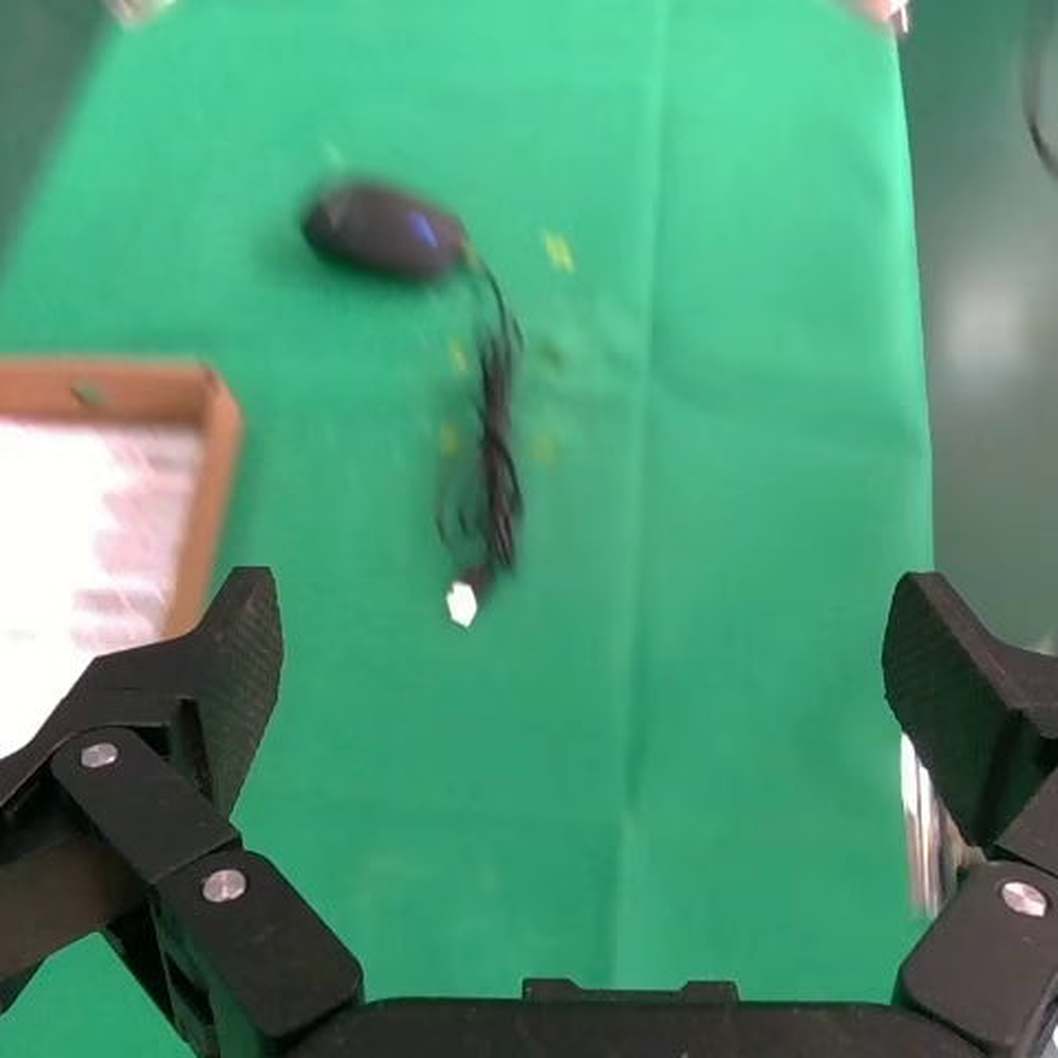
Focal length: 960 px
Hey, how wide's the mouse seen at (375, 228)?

Best guess: 5.4 centimetres.

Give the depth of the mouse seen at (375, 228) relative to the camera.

Its depth is about 56.9 centimetres.

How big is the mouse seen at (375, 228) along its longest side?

Looks like 9.8 centimetres.

